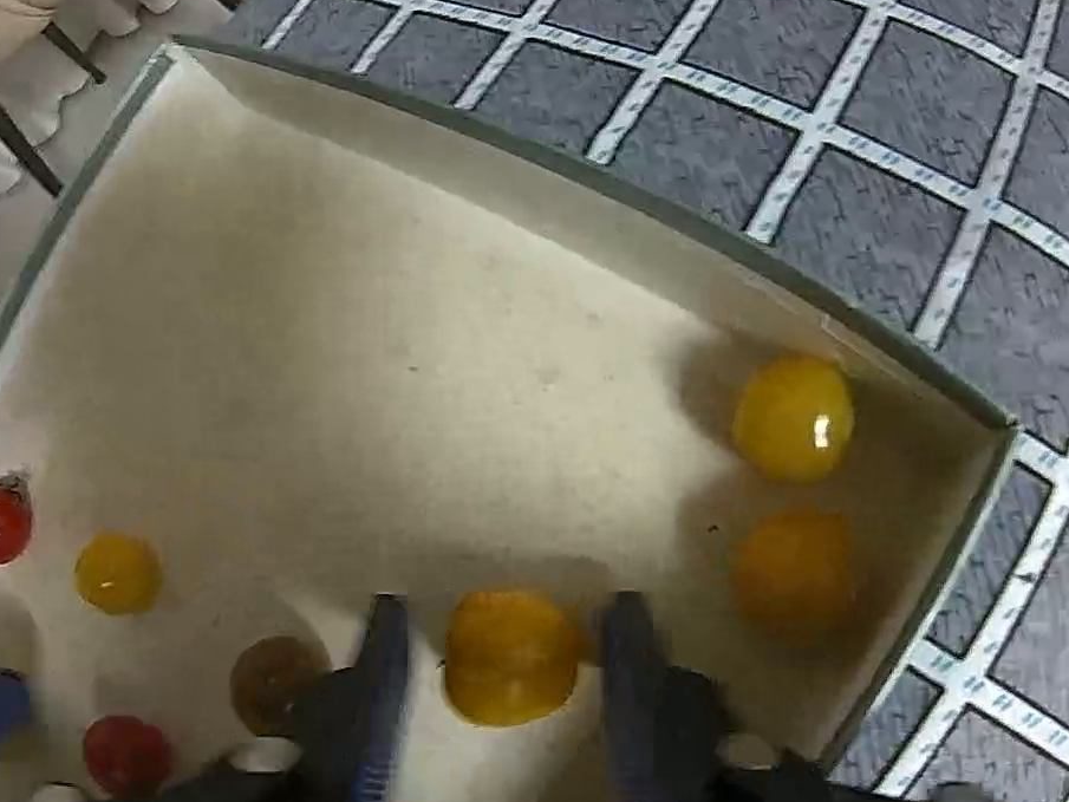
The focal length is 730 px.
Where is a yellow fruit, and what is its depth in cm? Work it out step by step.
Pixel: (510, 656)
Opposite edges: (443, 659), (582, 659)
Size in pixels = 582 − 443 = 139 px
Actual size ≈ 2.4 cm
Depth = focal length × actual size / size in pixels = 730 × 2.4 / 139 = 12.6 cm
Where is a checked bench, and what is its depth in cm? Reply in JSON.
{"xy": [875, 41], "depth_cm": 13.5}
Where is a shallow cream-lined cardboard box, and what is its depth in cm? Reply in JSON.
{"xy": [402, 243], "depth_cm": 16.2}
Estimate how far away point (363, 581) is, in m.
0.148
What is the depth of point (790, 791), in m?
0.071
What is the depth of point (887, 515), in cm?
11.0
